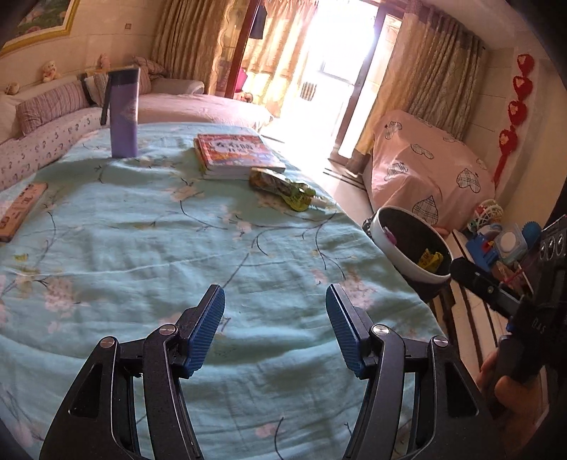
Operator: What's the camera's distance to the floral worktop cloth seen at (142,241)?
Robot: ~236 mm
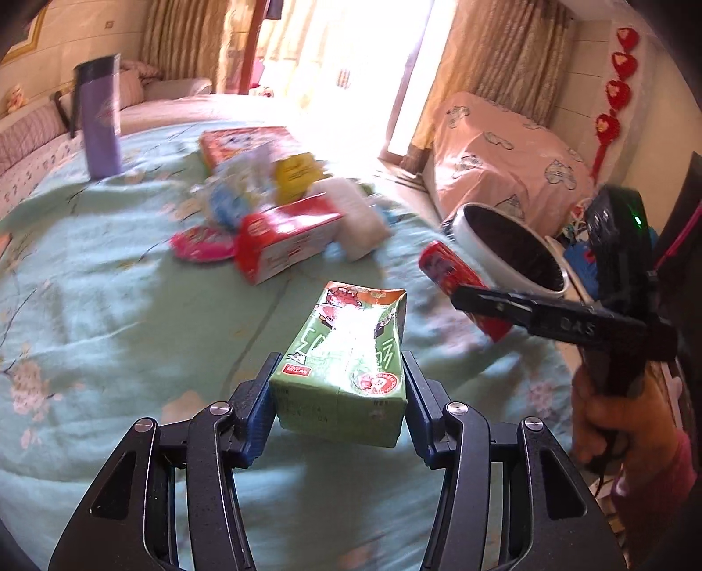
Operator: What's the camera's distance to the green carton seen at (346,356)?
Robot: ~102 mm
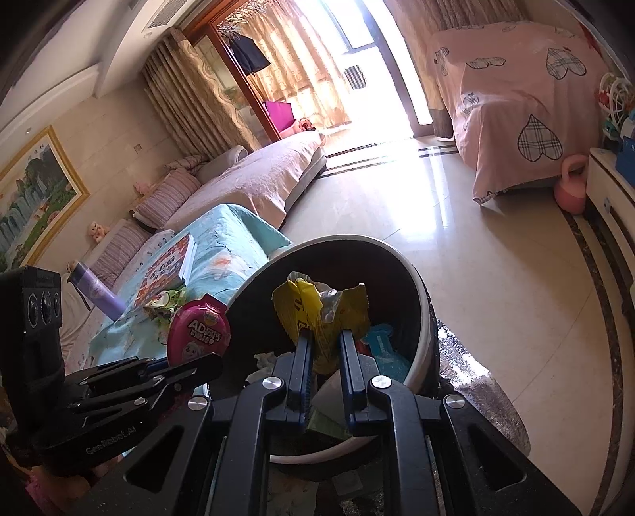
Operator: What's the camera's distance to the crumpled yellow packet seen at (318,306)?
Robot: ~115 mm
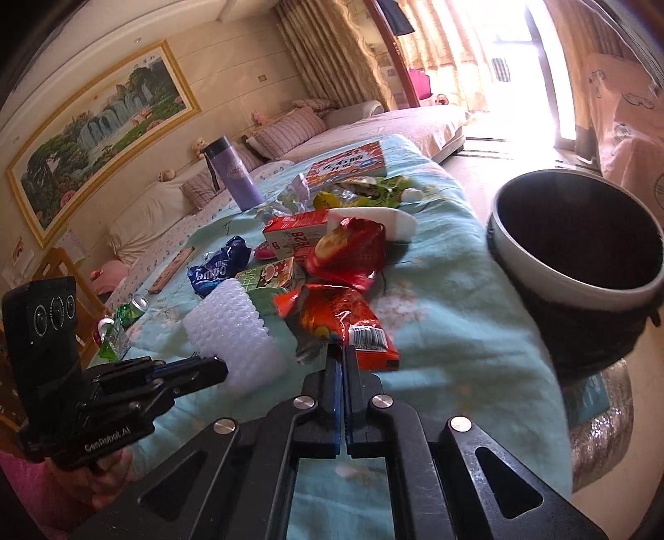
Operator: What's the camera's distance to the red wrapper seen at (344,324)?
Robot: ~125 mm
